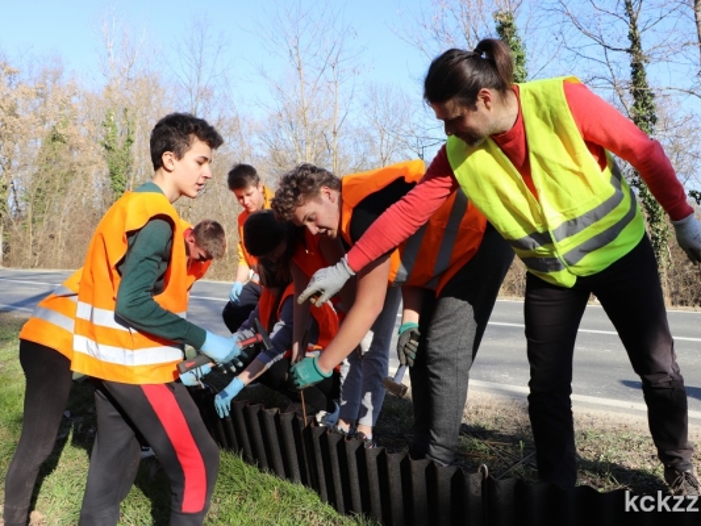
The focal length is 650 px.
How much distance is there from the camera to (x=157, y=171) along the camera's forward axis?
101 inches

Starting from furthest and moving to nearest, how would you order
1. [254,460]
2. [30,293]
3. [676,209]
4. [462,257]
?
[30,293] → [254,460] → [462,257] → [676,209]

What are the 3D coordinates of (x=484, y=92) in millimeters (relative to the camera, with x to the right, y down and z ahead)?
(447, -567, 2162)

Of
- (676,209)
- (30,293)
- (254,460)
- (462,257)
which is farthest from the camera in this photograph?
(30,293)

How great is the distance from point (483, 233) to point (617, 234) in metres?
0.60

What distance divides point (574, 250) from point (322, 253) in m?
1.18

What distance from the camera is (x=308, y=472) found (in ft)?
9.88

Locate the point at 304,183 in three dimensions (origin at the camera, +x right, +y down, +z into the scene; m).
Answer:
(-0.18, -0.32, 2.59)

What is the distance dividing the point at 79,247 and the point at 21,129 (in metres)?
6.47

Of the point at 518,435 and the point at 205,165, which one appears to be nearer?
the point at 205,165

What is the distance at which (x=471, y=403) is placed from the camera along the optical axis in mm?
4218

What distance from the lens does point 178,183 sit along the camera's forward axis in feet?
8.29

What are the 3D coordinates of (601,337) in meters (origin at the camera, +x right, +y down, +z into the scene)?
(2.80, 0.83, 7.23)

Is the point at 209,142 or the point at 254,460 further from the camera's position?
the point at 254,460

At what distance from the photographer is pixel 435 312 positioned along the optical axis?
2767 millimetres

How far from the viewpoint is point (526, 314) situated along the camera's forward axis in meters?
2.53

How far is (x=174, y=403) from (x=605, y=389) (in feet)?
11.9

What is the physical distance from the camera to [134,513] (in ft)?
9.99

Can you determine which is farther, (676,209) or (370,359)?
(370,359)

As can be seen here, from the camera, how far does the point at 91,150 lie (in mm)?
30341

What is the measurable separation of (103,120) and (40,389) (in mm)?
29280

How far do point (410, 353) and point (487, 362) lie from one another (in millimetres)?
3519

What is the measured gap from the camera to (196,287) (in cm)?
1431
